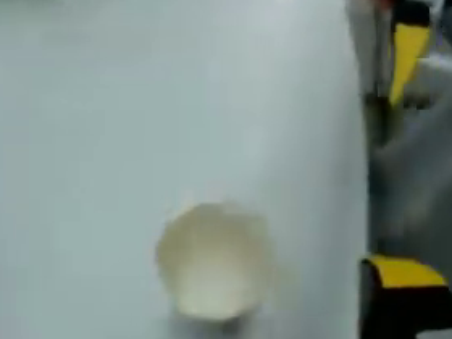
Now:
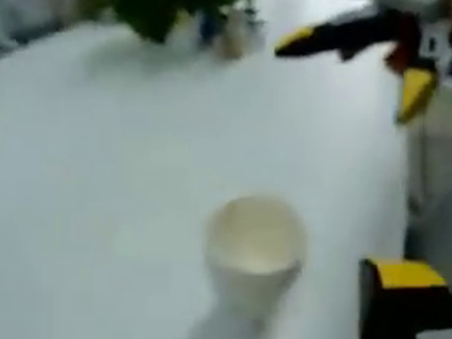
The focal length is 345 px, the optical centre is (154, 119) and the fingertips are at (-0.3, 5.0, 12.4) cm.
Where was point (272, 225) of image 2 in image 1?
[229, 238]
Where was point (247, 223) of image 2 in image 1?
[200, 241]
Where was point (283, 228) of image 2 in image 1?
[243, 240]
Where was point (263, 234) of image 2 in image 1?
[222, 253]
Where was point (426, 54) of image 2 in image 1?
out of view
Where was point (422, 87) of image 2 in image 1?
[421, 49]
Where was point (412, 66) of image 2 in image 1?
[405, 20]
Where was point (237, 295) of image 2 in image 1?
[204, 323]
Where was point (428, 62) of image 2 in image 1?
[420, 8]
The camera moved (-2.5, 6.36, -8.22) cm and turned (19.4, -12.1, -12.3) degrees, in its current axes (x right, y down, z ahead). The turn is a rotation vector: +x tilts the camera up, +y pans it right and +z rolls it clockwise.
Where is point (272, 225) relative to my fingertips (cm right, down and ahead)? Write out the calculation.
Match in image 1: (229, 238)
Lens distortion: noticeable, but triangulation still works here
With the camera's turn undone = (229, 238) rotated by (-19.4, 12.1, 12.3) degrees = (286, 437)
Disparity in y = 437 − 225 = 212 px
Pixels from centre = 437 − 119 = 318 px
Depth = (focal length × move down − pixels from centre × move ahead) / disparity = (345 × 6.36 − 318 × (-8.22)) / 212 = (2194.2 − (-2613.96)) / 212 = 4808.16 / 212 = 22.7 cm
Right of the camera ≈ 8.3 cm
Down from the camera ≈ 7.5 cm
From the fingertips = (right, down, depth) − fingertips = (8.3, 7.5, 22.7) − (-0.3, 5.0, 12.4) = (8.6, 2.5, 10.3) cm
If I closed now, would that point be between the fingertips? no
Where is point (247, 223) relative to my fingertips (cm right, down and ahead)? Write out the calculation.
Match in image 1: (200, 241)
Lens distortion: small
With the camera's turn undone = (200, 241) rotated by (-19.4, 12.1, 12.3) degrees = (247, 427)
Disparity in y = 427 − 223 = 204 px
Pixels from centre = 427 − 119 = 308 px
Depth = (focal length × move down − pixels from centre × move ahead) / disparity = (345 × 6.36 − 308 × (-8.22)) / 204 = (2194.2 − (-2531.76)) / 204 = 4725.96 / 204 = 23.2 cm
Right of the camera ≈ 6.6 cm
Down from the camera ≈ 7.4 cm
From the fingertips = (right, down, depth) − fingertips = (6.6, 7.4, 23.2) − (-0.3, 5.0, 12.4) = (6.9, 2.4, 10.8) cm
If I closed now, would that point be between the fingertips? no
